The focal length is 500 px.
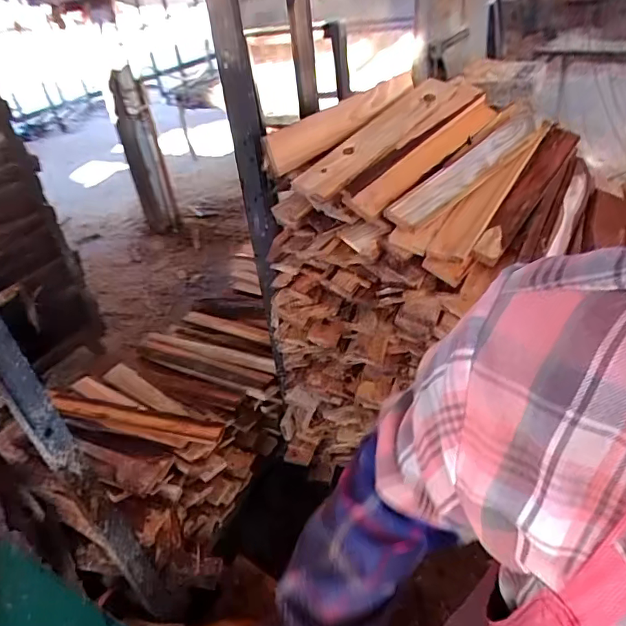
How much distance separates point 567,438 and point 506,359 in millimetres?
42

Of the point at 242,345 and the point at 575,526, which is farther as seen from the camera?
the point at 242,345

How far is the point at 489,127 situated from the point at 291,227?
0.516 m

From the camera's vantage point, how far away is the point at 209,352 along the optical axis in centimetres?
169.6

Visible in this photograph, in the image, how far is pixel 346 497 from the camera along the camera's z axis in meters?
0.437

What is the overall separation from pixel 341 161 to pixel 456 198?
0.238 m

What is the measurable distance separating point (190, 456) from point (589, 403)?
4.088ft

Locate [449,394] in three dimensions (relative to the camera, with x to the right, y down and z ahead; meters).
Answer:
(0.069, 0.041, 0.251)

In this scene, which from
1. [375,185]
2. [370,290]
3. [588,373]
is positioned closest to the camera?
[588,373]

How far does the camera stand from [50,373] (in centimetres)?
255.4

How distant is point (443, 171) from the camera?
1009 millimetres

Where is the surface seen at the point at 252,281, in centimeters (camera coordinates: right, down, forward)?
(-27.4, -14.2, 224.9)

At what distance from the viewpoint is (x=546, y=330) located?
0.219 meters

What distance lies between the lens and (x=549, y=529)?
22.1cm

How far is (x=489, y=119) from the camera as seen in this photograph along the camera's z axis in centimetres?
115.6

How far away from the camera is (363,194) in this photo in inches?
38.08

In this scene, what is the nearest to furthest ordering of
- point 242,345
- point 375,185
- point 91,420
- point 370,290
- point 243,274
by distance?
point 375,185
point 370,290
point 91,420
point 242,345
point 243,274

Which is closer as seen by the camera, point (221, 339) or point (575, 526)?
point (575, 526)

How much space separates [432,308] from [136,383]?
982 millimetres

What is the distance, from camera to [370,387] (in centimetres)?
118.0

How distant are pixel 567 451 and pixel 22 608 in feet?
2.462

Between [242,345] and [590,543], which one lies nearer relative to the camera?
[590,543]

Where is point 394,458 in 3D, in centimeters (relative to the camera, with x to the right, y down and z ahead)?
(6.3, 11.3, 38.6)
